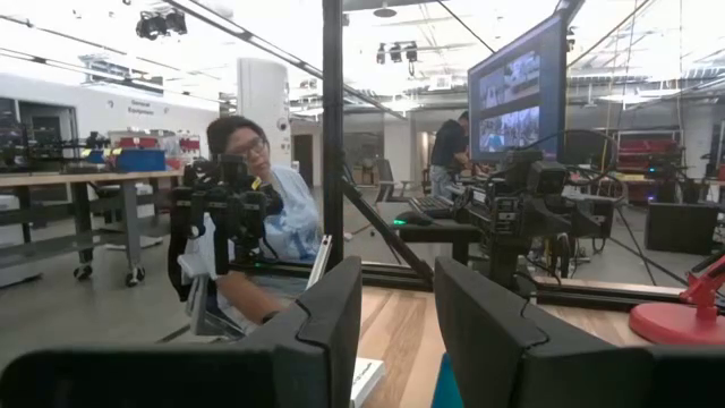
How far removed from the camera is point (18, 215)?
2.632m

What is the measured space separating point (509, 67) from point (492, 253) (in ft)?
2.427

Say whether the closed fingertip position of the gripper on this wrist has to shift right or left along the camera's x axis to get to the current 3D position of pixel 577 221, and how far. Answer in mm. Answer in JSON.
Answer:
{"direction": "right", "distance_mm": 305}

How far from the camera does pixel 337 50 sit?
0.778 meters

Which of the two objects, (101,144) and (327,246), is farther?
(101,144)

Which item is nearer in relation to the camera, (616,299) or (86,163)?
(616,299)

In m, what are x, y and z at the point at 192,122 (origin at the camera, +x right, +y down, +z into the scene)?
(-2.505, -1.201, 5.331)

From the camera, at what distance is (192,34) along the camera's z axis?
4697mm

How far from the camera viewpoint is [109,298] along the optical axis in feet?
9.560

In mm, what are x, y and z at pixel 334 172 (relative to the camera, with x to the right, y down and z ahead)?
(-65, -72, 806)

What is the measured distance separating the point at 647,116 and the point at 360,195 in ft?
17.099

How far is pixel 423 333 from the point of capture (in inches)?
23.37

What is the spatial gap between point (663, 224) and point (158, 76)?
6383mm

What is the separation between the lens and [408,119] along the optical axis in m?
5.343

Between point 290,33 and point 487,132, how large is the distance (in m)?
4.142

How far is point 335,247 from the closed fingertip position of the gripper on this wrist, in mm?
725

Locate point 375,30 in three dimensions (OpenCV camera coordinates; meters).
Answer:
(0.147, -2.375, 4.971)

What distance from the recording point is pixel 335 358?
0.214 feet

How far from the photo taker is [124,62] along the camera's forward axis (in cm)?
478.3

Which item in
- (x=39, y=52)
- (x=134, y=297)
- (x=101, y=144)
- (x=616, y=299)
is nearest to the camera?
(x=616, y=299)

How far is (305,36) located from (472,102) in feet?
13.073

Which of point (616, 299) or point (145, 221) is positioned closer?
point (616, 299)

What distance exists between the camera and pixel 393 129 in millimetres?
5342

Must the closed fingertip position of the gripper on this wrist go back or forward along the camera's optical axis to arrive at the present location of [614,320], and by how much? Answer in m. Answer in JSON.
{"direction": "forward", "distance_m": 0.530}

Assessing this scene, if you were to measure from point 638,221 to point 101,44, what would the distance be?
22.529ft

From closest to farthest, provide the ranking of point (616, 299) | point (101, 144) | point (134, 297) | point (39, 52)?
point (616, 299)
point (134, 297)
point (101, 144)
point (39, 52)

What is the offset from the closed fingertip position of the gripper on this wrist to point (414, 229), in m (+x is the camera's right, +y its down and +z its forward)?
(0.148, 0.057, 1.078)
